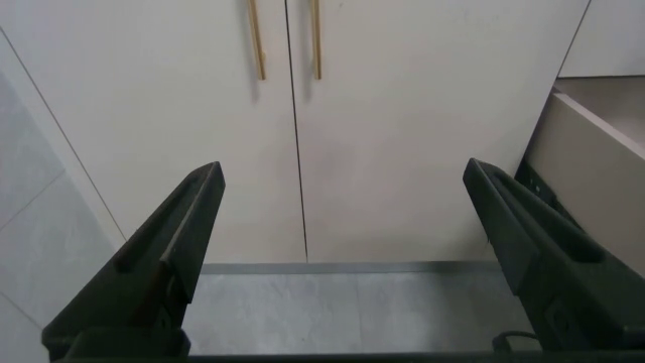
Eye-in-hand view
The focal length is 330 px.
Where in the image do you see the double cabinet doors, and how far from the camera (in cm)?
(403, 121), 51.9 cm
Give the pixel coordinates of the grey floor.
(343, 303)
Quick one: depth of the point at (445, 336)?
71.5 cm
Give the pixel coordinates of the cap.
I can't find the cap in this picture.
Estimate depth: the point at (282, 21).
42.4 cm
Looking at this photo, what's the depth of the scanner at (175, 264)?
I can't find the scanner in this picture.
